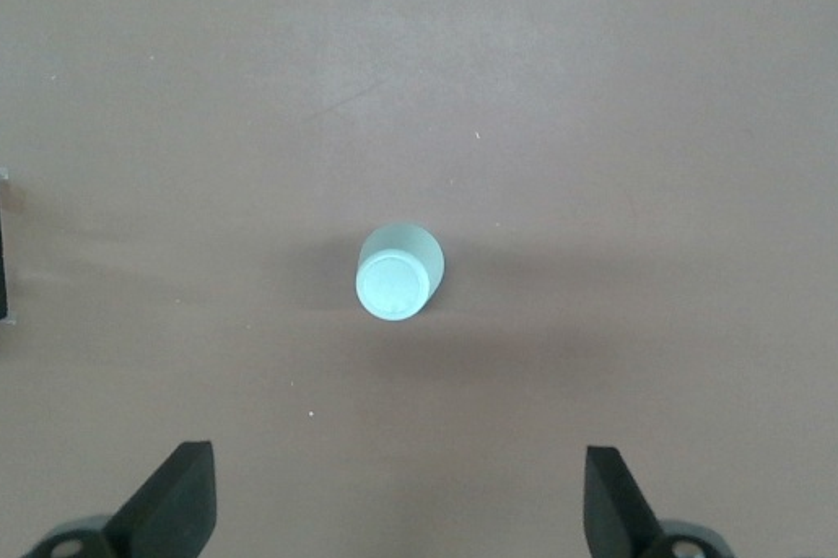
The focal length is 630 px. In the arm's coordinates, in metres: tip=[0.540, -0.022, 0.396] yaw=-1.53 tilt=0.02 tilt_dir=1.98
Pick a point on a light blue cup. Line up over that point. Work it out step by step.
Light blue cup: pixel (402, 257)
Going straight down, the gripper lands at: (441, 243)
Offset right in the image ~ -0.027 m
Offset up in the image ~ 0.001 m
Image right, in the arm's axes = (cos(yaw), sin(yaw)) = (cos(-1.53), sin(-1.53)) = (0.041, -0.999)
Image up, in the arm's axes = (-sin(yaw), cos(yaw)) = (0.999, 0.041)
Move = offset right * image right + offset up * image up = -0.027 * (0.041, -0.999) + 0.001 * (0.999, 0.041) = (0.000, 0.027) m
New position = tip + move = (0.540, -0.022) + (0.000, 0.027) = (0.540, 0.005) m
Length of the move = sqrt(0.000**2 + 0.027**2) = 0.027 m
Lined up to begin with (within 0.02 m)? 0.027 >= 0.02, so no
